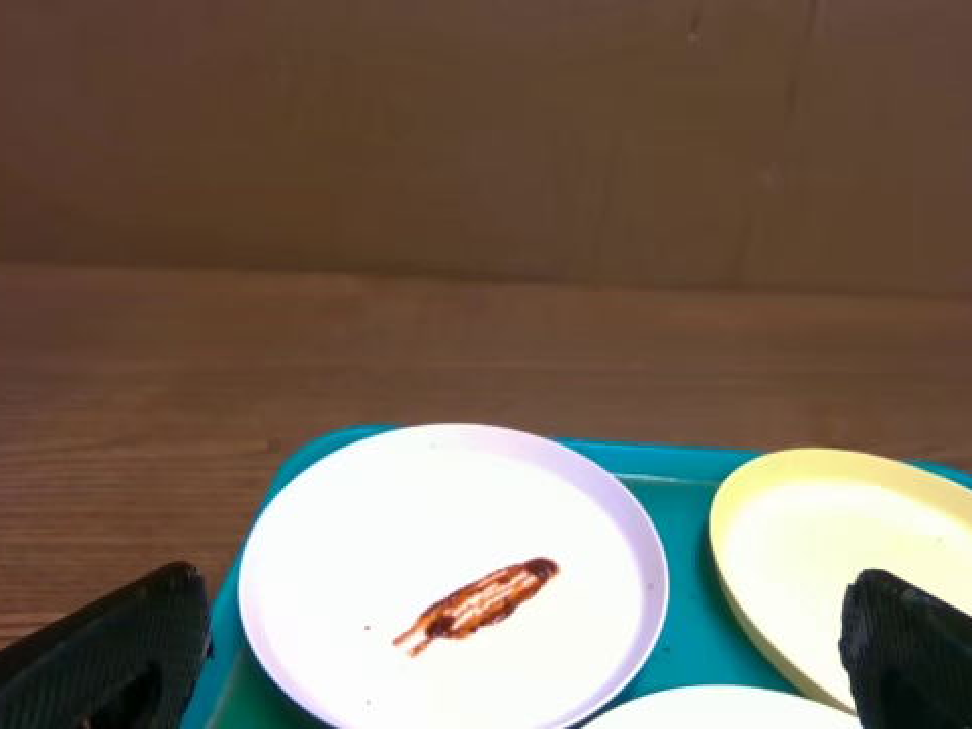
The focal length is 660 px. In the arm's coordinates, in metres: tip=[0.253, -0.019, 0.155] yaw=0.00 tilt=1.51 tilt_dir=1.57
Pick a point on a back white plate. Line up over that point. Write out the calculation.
Back white plate: pixel (450, 580)
Going straight down, the gripper lands: below the image
Gap right in the image ≈ -0.019 m
Gap up in the image ≈ 0.145 m
Image right, in the arm's axes = (cos(yaw), sin(yaw)) = (cos(0.00), sin(0.00)) = (1.000, 0.000)
Image up, in the arm's axes = (-sin(yaw), cos(yaw)) = (0.000, 1.000)
Move = gap right × image right + gap up × image up = -0.019 × (1.000, 0.000) + 0.145 × (0.000, 1.000) = (-0.019, 0.145) m
New position = tip + move = (0.253, -0.019) + (-0.019, 0.145) = (0.234, 0.126) m
Distance to move = √((-0.019)² + 0.145²) = 0.146 m
Lined up before the move (within 0.02 m)? 0.146 ≥ 0.02, so no
